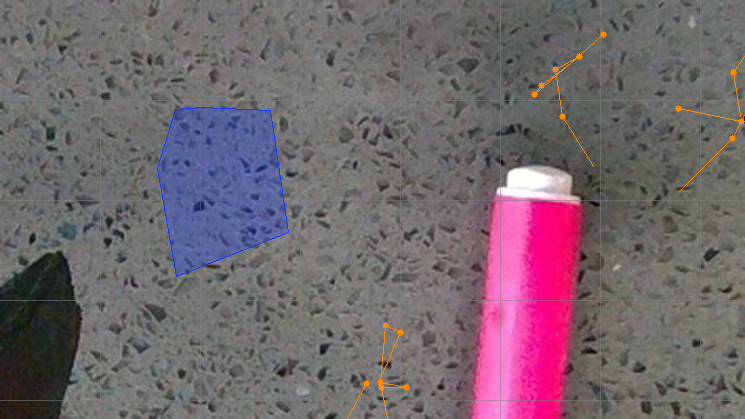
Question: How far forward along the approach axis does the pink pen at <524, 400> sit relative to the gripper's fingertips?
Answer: Approximately 0.023 m.

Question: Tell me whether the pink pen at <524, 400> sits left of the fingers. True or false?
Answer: false

